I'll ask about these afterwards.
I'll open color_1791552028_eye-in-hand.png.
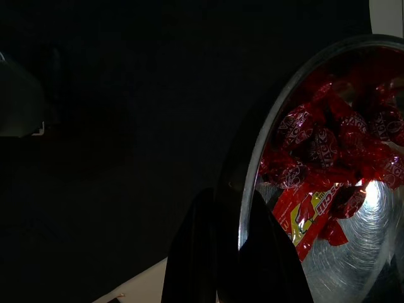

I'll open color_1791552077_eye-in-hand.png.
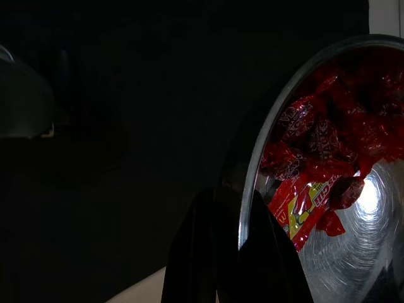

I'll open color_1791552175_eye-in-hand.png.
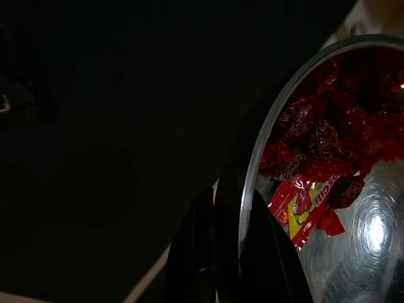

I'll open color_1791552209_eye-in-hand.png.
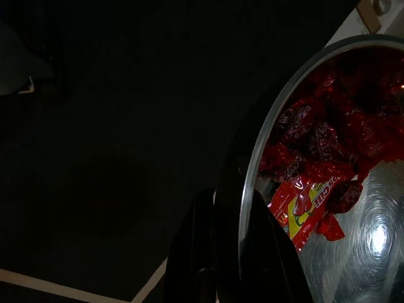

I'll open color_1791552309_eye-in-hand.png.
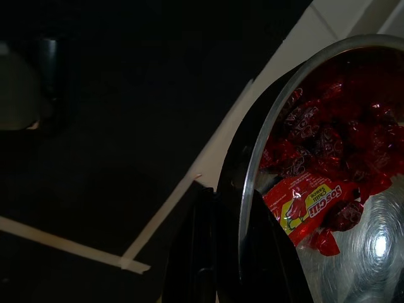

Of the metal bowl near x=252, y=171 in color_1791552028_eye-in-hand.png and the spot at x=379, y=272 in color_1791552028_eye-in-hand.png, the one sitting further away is the spot at x=379, y=272 in color_1791552028_eye-in-hand.png.
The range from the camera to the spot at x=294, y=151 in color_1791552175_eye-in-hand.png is 13.2 centimetres.
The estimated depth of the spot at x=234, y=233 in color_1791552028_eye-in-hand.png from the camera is 7.7 centimetres.
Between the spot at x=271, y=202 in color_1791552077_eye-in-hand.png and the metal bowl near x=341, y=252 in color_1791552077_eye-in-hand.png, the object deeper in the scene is the metal bowl near x=341, y=252 in color_1791552077_eye-in-hand.png.
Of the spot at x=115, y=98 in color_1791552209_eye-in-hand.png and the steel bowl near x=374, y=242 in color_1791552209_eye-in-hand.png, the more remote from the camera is the spot at x=115, y=98 in color_1791552209_eye-in-hand.png.
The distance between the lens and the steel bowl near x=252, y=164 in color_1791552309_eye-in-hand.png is 8.5 centimetres.
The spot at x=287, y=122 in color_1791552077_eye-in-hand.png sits 13.1 centimetres from the camera.
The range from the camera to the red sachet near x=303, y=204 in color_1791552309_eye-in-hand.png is 14.8 centimetres.
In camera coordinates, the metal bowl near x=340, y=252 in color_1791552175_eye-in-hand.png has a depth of 16.5 centimetres.
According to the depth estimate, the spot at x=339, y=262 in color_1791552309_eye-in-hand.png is 17.0 centimetres from the camera.
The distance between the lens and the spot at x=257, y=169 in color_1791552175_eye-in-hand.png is 8.3 centimetres.
